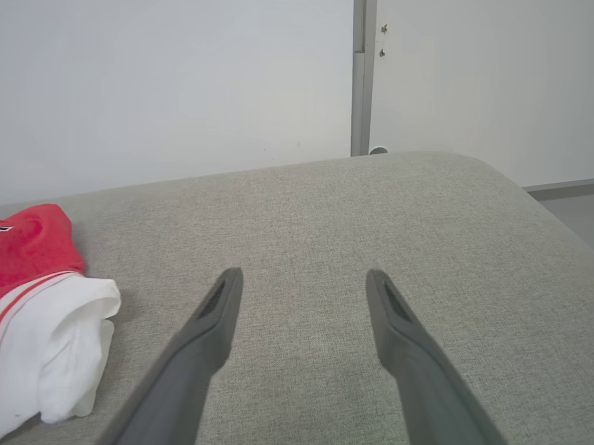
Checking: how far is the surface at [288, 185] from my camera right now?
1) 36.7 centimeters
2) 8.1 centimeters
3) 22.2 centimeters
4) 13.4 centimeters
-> 1) 36.7 centimeters
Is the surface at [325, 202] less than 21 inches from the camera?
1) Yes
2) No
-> 1) Yes
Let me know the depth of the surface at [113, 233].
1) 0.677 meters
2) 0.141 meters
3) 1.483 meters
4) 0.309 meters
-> 4) 0.309 meters
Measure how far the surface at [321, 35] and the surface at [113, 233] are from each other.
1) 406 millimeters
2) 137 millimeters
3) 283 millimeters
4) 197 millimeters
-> 1) 406 millimeters
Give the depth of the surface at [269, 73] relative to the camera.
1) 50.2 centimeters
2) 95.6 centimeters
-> 1) 50.2 centimeters
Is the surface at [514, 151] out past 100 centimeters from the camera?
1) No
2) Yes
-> 1) No
